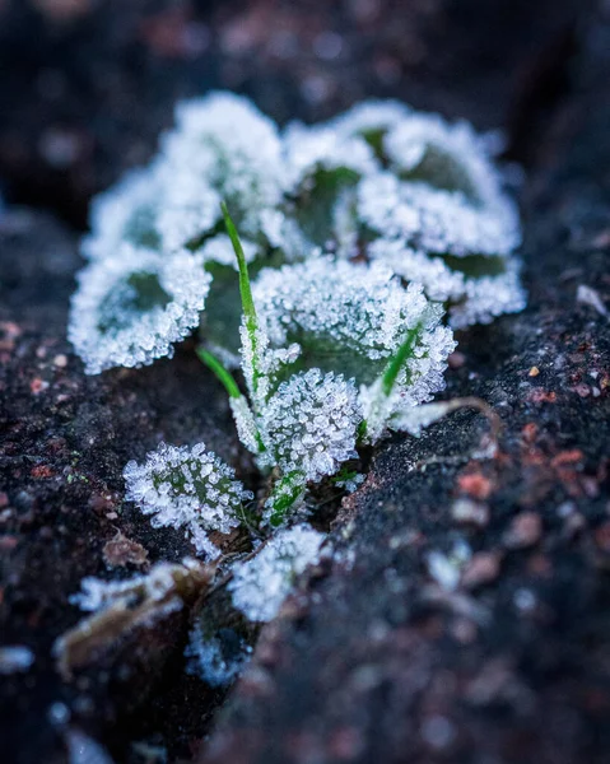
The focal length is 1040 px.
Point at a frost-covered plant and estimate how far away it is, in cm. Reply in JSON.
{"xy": [293, 312], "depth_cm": 8.5}
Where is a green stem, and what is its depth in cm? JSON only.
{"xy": [243, 293], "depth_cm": 7.8}
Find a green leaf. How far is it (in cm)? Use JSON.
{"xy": [399, 360], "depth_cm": 7.5}
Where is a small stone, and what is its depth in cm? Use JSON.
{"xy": [124, 553], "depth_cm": 7.6}
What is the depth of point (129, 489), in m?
0.080
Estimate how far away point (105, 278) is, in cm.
9.3
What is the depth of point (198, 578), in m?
0.076
